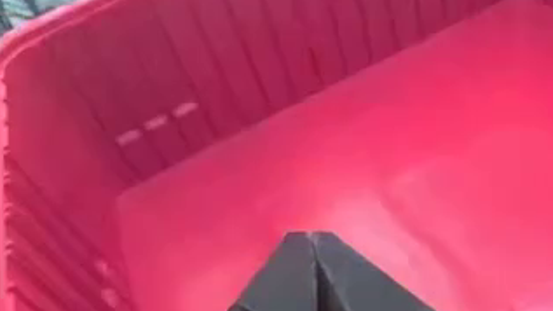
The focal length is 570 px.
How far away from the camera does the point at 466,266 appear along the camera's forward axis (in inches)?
17.75

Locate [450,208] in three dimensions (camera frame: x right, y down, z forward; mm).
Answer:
(151, 46, 494)

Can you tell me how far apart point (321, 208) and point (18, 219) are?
273mm

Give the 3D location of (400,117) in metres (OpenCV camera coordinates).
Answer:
(0.127, -0.038, 0.587)

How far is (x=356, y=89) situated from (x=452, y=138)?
0.422ft

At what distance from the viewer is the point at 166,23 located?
1.727ft

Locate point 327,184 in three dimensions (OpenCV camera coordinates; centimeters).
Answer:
(4.9, 2.8, 55.0)

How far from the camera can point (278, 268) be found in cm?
8.6

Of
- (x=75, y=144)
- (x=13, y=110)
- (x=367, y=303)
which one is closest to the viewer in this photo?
(x=367, y=303)

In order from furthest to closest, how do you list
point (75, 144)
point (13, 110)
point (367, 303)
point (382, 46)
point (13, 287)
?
1. point (382, 46)
2. point (75, 144)
3. point (13, 110)
4. point (13, 287)
5. point (367, 303)

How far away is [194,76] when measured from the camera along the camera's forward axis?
569mm

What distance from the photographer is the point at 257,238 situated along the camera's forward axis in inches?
20.66

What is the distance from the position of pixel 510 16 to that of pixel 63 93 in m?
0.489

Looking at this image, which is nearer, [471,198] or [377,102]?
[471,198]

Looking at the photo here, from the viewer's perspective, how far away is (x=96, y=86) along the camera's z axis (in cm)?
53.4

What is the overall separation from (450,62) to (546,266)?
10.51 inches

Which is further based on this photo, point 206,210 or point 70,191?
point 206,210

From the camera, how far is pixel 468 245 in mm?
465

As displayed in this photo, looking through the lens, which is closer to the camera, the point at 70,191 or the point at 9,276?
the point at 9,276

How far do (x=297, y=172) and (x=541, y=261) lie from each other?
9.25 inches

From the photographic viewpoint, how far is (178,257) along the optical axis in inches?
21.00

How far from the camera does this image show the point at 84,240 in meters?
0.449
